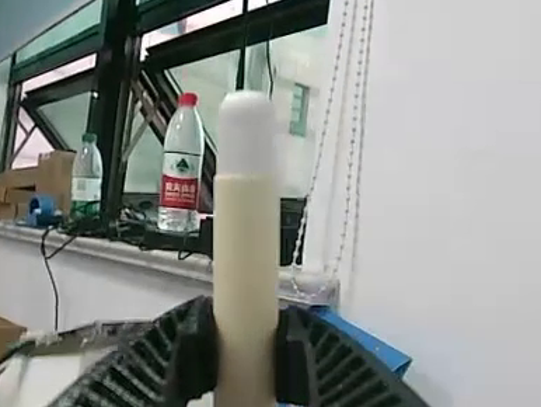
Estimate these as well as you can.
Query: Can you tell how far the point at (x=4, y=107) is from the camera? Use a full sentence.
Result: From the lens, the point at (x=4, y=107) is about 264.9 centimetres away.
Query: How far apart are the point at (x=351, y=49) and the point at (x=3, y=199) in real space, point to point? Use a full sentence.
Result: Going straight from the point at (x=351, y=49) to the point at (x=3, y=199) covers 161.7 centimetres.
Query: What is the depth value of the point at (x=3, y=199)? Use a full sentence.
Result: The distance from the camera to the point at (x=3, y=199) comes out to 204.9 centimetres.
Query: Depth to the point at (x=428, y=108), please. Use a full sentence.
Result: The depth at the point at (x=428, y=108) is 63.9 centimetres.
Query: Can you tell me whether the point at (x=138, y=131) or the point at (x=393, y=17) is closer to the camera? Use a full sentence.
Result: Of the point at (x=138, y=131) and the point at (x=393, y=17), the camera is closer to the point at (x=393, y=17).
